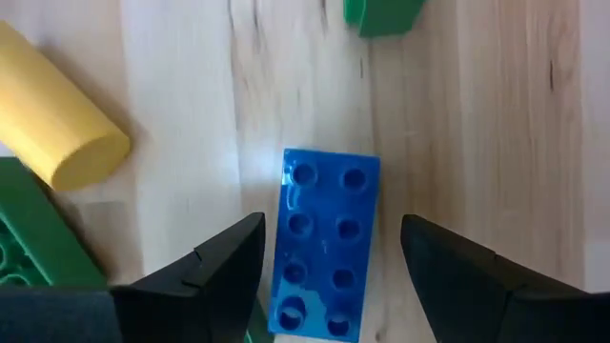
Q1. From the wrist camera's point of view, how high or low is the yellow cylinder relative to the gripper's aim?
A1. Up 1.2in.

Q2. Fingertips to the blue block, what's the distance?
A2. 0.4in.

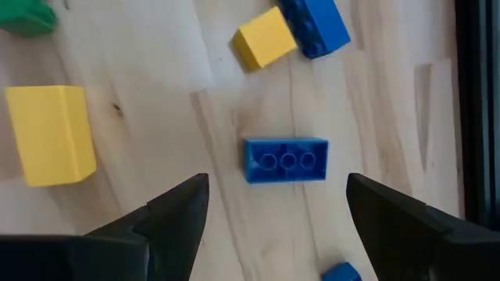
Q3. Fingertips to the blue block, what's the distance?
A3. 3.5in.

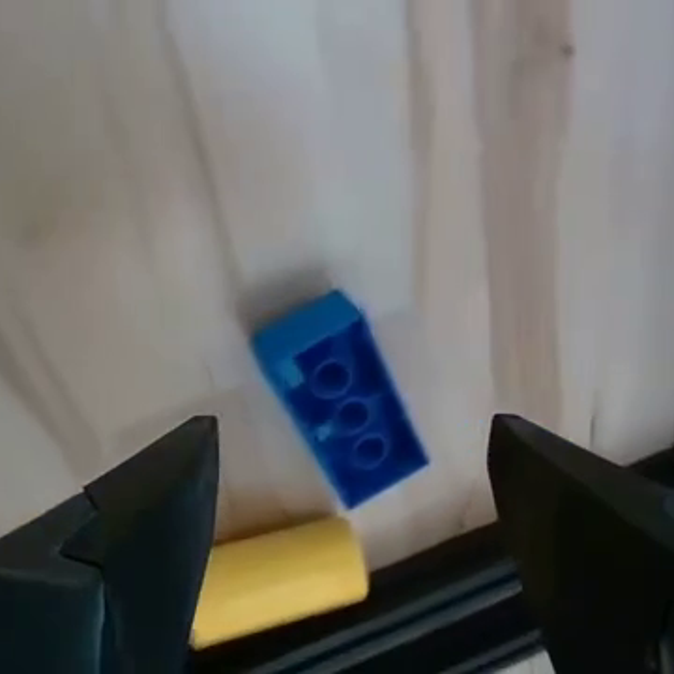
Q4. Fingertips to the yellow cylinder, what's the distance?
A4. 4.3in.

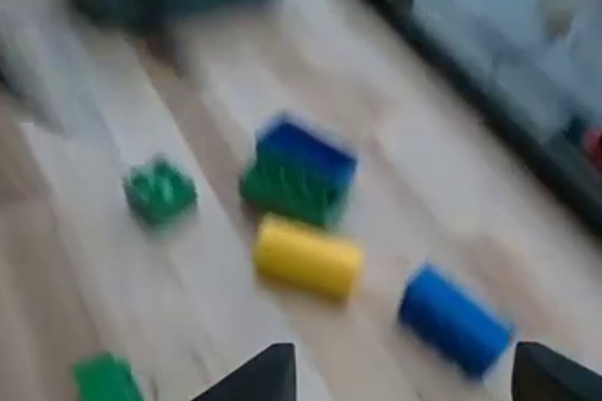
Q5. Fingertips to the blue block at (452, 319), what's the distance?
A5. 8.2in.

